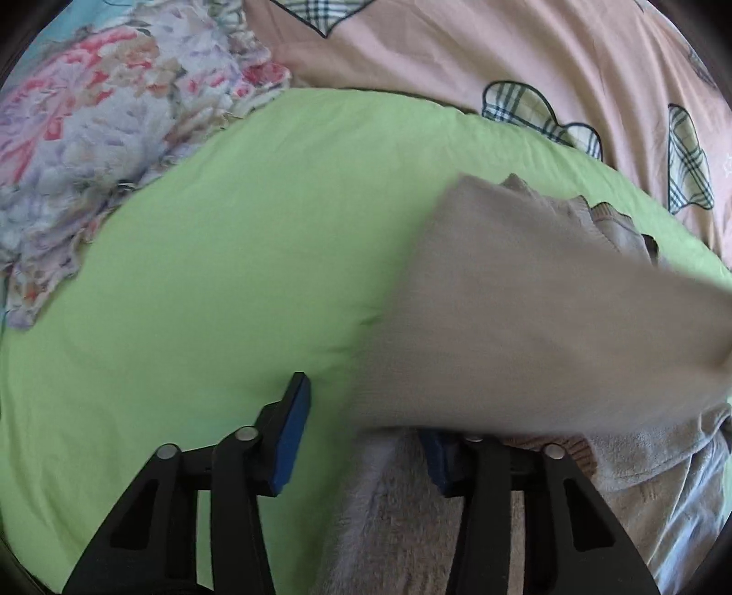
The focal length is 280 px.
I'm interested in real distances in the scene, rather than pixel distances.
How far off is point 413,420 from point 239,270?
0.127 m

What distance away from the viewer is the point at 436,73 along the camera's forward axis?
0.242 m

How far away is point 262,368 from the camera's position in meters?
0.127

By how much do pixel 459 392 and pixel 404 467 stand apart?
0.046m

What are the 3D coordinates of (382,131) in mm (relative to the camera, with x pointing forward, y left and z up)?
(226, -21, 163)

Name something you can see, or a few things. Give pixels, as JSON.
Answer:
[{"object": "floral cloth", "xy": [105, 137]}]

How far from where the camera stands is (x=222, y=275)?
153mm

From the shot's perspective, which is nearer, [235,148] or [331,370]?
[331,370]

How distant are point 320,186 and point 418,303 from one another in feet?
0.422

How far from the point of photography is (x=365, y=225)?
0.566 ft

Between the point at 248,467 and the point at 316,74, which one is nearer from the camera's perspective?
the point at 248,467

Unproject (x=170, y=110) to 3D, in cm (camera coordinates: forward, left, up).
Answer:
(18.6, 19.4, 20.0)

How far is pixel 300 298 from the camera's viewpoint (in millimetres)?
147

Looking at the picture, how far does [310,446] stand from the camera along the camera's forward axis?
0.363 feet

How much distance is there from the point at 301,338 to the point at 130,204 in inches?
8.95

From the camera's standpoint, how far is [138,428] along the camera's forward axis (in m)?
0.102

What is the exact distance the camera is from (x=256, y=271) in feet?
0.508
